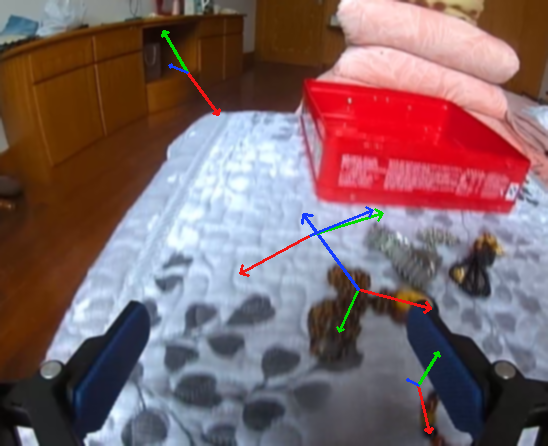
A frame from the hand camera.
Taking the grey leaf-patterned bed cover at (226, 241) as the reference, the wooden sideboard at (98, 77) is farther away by 1047 millimeters.
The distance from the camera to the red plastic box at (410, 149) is 250 millimeters.
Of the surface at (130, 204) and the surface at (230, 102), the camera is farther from the surface at (230, 102).
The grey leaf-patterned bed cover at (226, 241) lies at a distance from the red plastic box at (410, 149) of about 173 millimeters.
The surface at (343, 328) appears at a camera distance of 174 millimeters.
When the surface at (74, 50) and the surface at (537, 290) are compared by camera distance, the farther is the surface at (74, 50).
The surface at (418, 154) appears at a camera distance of 253 millimeters.
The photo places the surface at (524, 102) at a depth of 1366 millimeters.
